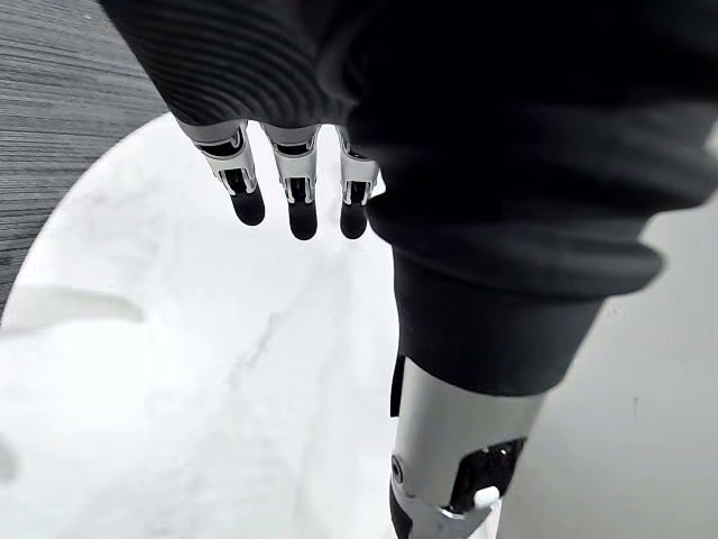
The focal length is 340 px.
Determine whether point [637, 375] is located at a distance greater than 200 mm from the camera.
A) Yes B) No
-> A)
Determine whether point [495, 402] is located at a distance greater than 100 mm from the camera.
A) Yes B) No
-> B)
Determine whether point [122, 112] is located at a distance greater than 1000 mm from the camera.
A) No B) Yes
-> A)
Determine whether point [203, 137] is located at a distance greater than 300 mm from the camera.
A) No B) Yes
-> A)
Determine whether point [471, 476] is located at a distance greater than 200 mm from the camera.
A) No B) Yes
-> A)
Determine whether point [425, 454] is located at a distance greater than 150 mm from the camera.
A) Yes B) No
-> B)
